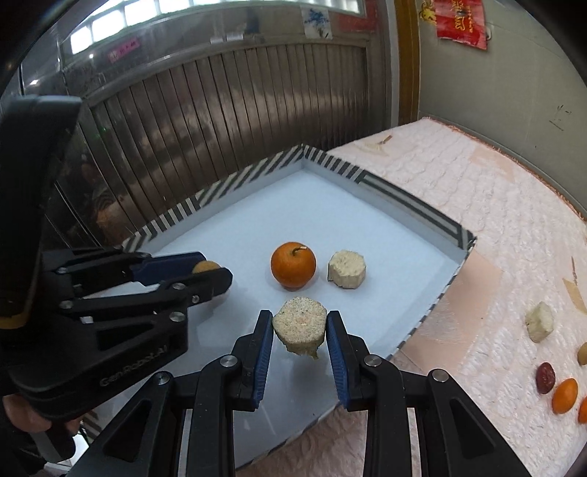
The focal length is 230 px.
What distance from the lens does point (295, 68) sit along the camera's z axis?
12.72 inches

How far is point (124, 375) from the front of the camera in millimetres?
54

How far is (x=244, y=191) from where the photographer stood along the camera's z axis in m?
0.248

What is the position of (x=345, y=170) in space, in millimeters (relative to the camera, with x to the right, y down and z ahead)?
(54, -96, 223)

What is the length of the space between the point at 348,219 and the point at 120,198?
13.34 inches

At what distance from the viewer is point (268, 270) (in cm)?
18.4

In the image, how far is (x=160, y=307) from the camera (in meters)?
0.090

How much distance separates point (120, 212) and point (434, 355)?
0.435 metres

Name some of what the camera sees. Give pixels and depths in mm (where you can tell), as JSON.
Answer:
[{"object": "bed", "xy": [495, 228]}, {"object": "pale cut chunk", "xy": [300, 324], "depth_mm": 113}]

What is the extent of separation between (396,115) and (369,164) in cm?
46.3

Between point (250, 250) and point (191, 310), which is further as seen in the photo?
point (250, 250)

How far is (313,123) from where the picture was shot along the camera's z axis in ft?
1.433

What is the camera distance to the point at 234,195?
0.242m

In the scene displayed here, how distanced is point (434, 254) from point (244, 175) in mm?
209

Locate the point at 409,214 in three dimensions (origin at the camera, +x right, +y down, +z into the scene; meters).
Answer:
(0.104, -0.042, 0.185)

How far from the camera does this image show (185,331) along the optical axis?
0.084 meters

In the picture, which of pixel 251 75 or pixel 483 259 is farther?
pixel 251 75

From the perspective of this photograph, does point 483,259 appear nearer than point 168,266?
No
